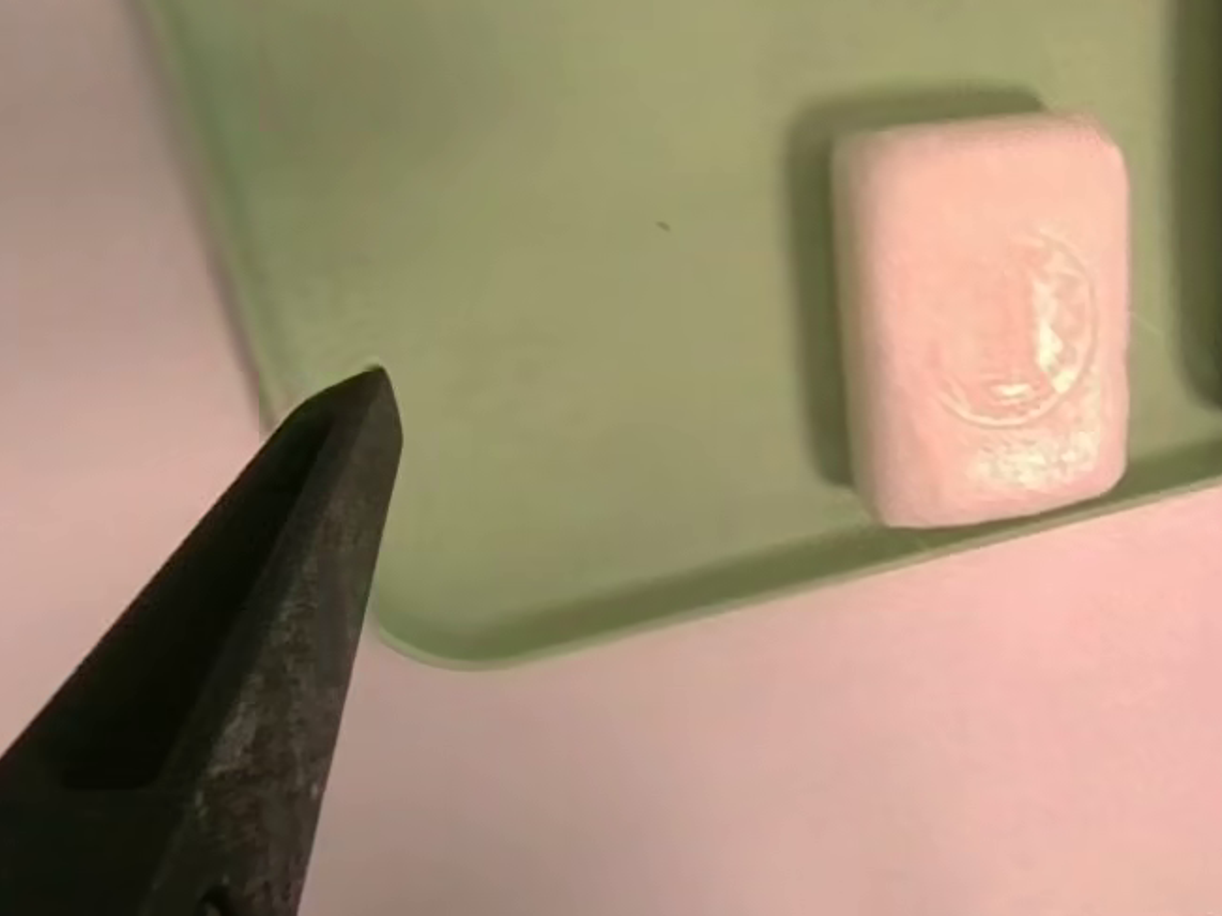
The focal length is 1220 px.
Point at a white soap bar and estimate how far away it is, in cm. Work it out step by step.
Location: (986, 205)
Edges: (974, 120), (1004, 516)
Apparent span = √((1004 - 974)² + (516 - 120)²) = 397 px
Physical span ≈ 8.5 cm
Distance from the camera = focal length × physical span / apparent span = 1220 × 8.5 / 397 = 26.1 cm
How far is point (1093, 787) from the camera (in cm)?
32.5
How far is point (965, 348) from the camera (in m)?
0.26
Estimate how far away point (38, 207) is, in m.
0.24
